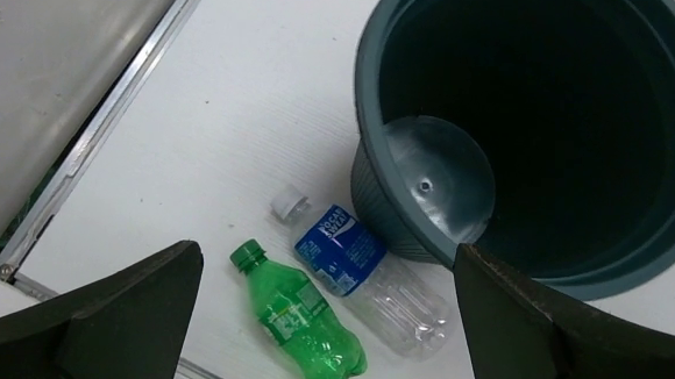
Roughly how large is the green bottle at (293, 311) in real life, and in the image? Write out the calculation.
True size ≈ 15.5 cm
Edges: (241, 247), (347, 378)
Apparent size = √((347 − 241)² + (378 − 247)²) = 169 px
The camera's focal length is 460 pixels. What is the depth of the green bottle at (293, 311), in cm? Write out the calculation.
Depth = focal length × true size ÷ apparent size = 460 × 15.5 ÷ 169 = 42.2 cm
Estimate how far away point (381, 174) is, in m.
0.244
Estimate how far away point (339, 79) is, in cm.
51.1
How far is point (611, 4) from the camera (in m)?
0.305
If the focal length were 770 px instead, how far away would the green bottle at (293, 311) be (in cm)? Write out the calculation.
Depth = focal length × true size ÷ apparent size = 770 × 15.5 ÷ 169 = 70.6 cm
